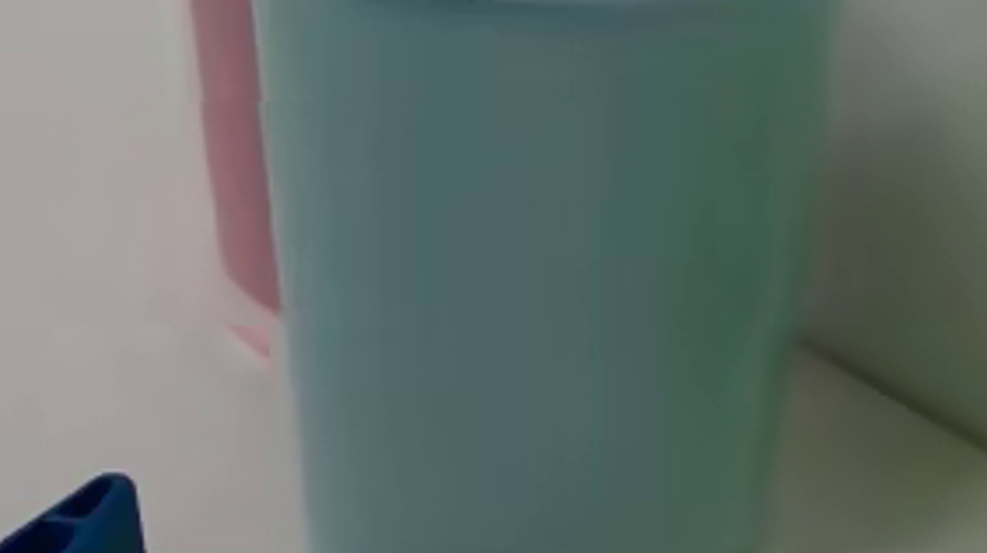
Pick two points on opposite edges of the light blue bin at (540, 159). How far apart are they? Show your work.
Actual size ≈ 14.2 cm
Edges: (278, 246), (806, 246)
Size in pixels = 806 − 278 = 528 px
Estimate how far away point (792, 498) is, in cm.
47.9
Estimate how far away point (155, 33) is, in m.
0.786
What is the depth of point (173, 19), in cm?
80.3
